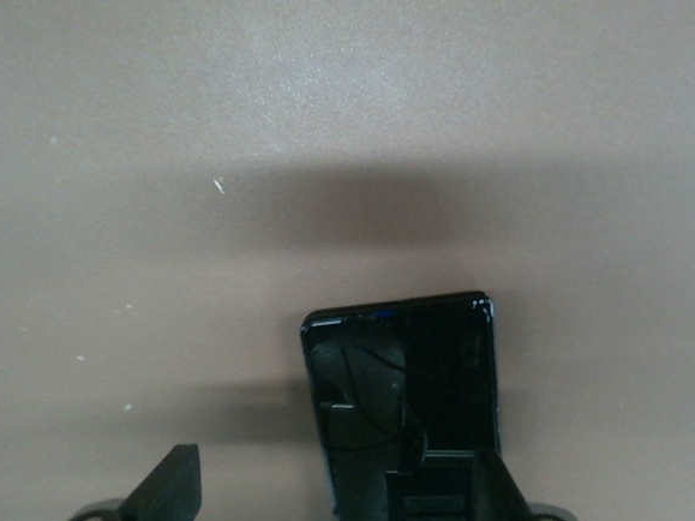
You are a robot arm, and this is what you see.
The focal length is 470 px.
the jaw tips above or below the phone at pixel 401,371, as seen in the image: Below
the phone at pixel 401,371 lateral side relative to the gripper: Right
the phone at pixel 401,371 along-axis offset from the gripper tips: 1.2 centimetres
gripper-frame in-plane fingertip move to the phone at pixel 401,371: 2.2 centimetres to the right, 2.8 centimetres up
